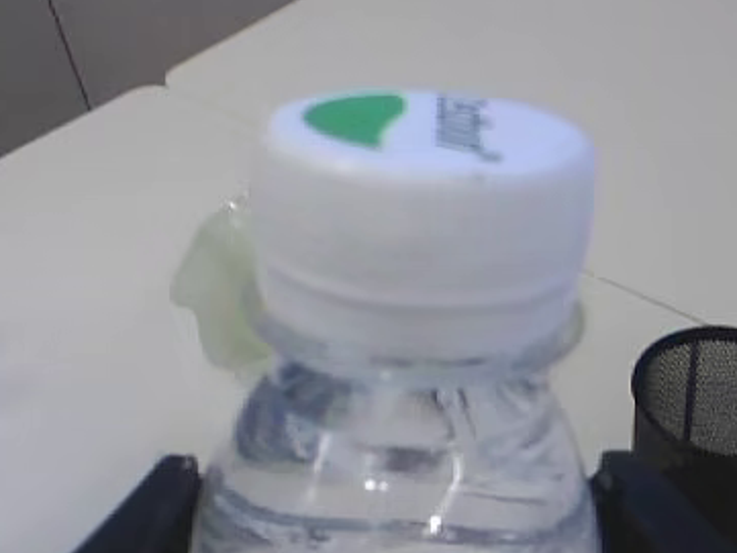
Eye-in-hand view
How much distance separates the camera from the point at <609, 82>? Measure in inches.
35.0 in
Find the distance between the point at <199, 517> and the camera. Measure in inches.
4.3 in
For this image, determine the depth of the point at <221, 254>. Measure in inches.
27.3 in
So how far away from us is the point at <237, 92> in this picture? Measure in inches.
38.3 in
